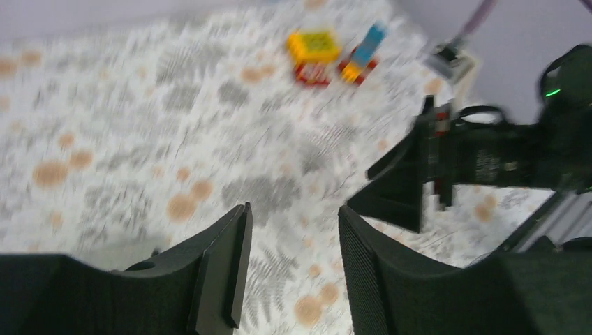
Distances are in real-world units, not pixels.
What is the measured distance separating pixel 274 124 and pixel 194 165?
160 millimetres

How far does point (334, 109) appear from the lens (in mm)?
602

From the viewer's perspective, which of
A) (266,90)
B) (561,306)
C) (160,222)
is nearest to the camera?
(561,306)

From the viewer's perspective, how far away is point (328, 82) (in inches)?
24.10

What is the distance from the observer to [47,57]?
485mm

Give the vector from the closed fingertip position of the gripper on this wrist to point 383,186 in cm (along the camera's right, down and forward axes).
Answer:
(8.1, -0.4, 12.6)

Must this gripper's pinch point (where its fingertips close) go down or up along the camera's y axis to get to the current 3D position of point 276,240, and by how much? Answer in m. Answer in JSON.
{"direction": "down", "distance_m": 0.088}

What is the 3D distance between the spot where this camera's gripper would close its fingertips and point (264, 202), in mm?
336

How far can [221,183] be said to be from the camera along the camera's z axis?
0.475 meters

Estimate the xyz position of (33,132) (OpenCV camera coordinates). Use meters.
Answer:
(-0.383, -0.055, 0.431)

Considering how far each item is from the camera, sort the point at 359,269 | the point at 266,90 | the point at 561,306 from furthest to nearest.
1. the point at 266,90
2. the point at 359,269
3. the point at 561,306

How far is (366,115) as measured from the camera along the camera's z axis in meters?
0.619

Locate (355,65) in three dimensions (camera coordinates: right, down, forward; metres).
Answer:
(0.121, -0.219, 0.623)

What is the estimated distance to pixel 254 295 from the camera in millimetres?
418

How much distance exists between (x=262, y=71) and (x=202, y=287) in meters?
0.570

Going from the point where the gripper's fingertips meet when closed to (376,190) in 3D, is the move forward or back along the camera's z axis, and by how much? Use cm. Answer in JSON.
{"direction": "forward", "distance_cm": 13.2}

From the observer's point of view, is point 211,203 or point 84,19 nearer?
point 211,203

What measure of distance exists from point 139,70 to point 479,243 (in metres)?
0.695

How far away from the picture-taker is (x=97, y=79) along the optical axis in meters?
0.493

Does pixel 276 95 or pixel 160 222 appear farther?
pixel 276 95

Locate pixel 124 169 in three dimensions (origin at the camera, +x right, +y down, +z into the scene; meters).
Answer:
(-0.257, -0.001, 0.443)

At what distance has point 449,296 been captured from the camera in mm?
46

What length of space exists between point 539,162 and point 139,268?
0.289 meters

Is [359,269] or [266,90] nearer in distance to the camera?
[359,269]

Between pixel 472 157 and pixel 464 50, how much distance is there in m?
0.089

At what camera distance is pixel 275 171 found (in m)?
0.509

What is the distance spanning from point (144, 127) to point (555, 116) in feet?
1.663
